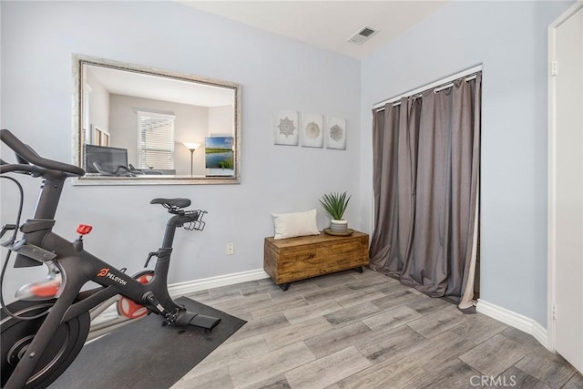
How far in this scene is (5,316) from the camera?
3.71 ft

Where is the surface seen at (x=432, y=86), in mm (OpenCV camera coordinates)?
(1390, -1071, 2303)

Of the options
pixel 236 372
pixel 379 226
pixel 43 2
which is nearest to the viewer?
pixel 236 372

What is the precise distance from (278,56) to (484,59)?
1898mm

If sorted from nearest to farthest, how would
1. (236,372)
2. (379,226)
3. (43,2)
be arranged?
1. (236,372)
2. (43,2)
3. (379,226)

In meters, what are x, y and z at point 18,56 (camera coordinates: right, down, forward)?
(-2.00, -1.01, 1.71)

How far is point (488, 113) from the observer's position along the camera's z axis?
186 cm

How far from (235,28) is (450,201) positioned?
2708 millimetres

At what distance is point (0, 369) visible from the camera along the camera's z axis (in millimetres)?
1066

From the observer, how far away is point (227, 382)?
1244 millimetres

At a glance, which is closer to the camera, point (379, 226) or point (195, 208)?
point (195, 208)

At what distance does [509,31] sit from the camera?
5.73 feet

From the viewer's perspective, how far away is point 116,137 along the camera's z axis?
1.97 m

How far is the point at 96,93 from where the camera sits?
1925 mm

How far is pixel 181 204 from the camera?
1.73 meters

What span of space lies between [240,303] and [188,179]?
1.24 meters

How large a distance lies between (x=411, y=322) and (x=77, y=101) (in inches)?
122

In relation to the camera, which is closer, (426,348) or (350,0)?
(426,348)

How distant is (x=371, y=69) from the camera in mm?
2973

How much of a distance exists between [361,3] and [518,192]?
2.07 metres

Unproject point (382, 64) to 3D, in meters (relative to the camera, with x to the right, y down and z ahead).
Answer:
(1.10, -1.58, 2.82)

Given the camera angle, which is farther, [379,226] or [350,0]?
[379,226]

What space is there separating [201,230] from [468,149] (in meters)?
2.43
